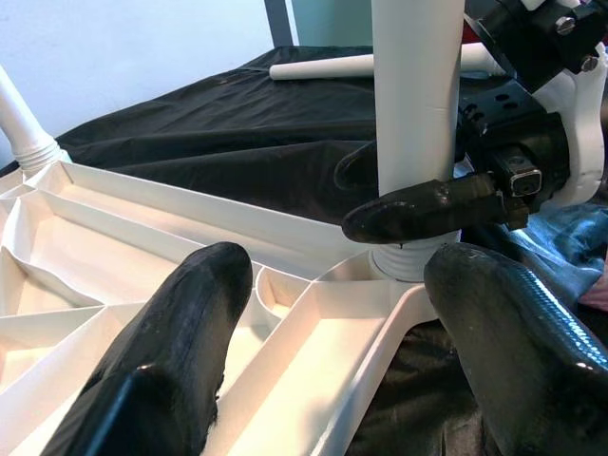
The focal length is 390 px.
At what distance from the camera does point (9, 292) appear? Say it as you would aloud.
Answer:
two hundred sixty-six millimetres
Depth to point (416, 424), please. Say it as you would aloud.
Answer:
one hundred sixty-nine millimetres
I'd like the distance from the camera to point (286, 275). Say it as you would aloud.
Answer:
two hundred eleven millimetres
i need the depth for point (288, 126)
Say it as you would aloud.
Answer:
four hundred forty-two millimetres
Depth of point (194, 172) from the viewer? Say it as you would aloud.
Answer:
three hundred ninety millimetres
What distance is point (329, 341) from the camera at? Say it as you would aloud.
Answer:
one hundred ninety-six millimetres
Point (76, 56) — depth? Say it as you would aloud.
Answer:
six hundred forty millimetres
